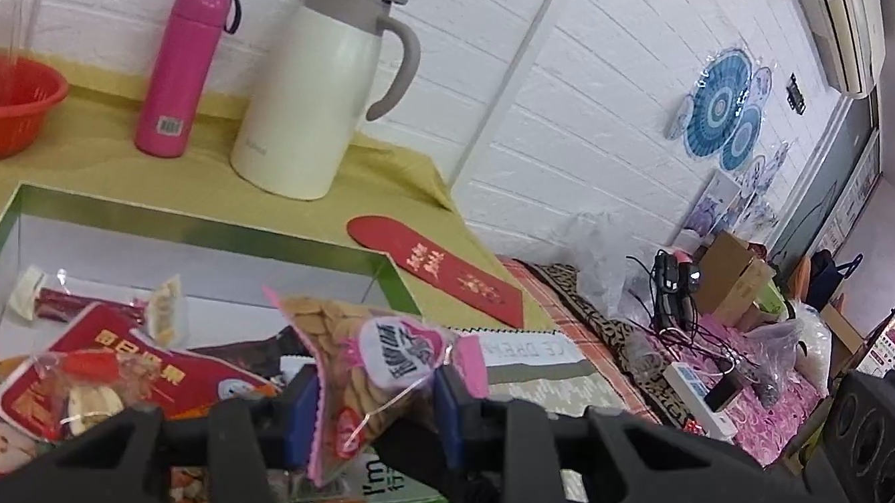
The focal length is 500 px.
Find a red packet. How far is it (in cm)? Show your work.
Position in the image: (417, 255)
Edge pixels: (353, 218), (522, 313)
Size in pixels = sqrt((522 - 353)**2 + (313 - 218)**2) = 194 px
Actual size ~ 22.8 cm
Depth = focal length * actual size / size in pixels = 500 * 22.8 / 194 = 58.8 cm
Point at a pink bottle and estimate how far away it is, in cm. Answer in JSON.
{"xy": [194, 29], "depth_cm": 45.0}
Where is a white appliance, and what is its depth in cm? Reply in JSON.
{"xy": [306, 110], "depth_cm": 52.2}
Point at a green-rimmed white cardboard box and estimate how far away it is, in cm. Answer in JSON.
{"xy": [112, 249], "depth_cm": 29.7}
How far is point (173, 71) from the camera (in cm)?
46.7
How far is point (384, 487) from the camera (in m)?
0.224
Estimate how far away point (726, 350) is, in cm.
103.8
